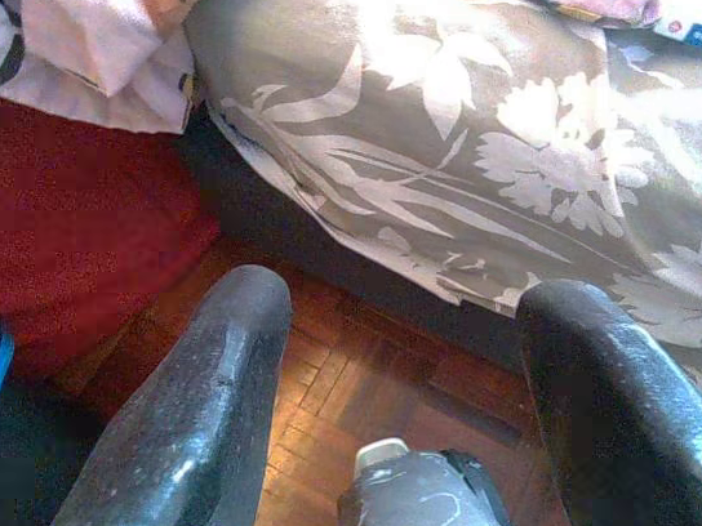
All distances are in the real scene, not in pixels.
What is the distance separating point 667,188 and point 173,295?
577 millimetres

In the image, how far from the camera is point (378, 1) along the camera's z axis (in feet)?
0.99

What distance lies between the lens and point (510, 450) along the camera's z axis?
57.1 centimetres

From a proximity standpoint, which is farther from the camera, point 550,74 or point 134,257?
point 134,257

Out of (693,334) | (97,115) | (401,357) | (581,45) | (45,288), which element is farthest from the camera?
(401,357)

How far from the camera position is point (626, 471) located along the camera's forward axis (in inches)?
2.47

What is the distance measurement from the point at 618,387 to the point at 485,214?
29.5cm

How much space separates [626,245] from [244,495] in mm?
293

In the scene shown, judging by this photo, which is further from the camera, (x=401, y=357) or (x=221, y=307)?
(x=401, y=357)

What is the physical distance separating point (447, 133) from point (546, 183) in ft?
0.21

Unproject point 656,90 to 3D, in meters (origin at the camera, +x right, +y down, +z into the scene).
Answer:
(0.160, -0.091, 0.266)

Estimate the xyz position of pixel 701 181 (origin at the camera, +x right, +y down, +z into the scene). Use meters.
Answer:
(0.182, -0.043, 0.261)

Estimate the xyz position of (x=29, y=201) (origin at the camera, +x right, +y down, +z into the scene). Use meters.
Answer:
(-0.292, -0.056, 0.480)

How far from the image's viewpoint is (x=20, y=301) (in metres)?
0.53

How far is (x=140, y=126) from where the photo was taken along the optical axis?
0.41 metres

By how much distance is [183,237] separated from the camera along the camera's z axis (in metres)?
0.66

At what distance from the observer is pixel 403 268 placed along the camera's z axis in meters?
0.46

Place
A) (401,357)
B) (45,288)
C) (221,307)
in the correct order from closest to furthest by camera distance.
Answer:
(221,307)
(45,288)
(401,357)

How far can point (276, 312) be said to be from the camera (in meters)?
0.09

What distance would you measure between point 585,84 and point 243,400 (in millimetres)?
274

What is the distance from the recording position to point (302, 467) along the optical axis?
1.938 ft

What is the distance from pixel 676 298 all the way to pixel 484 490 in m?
0.19

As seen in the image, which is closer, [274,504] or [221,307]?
[221,307]
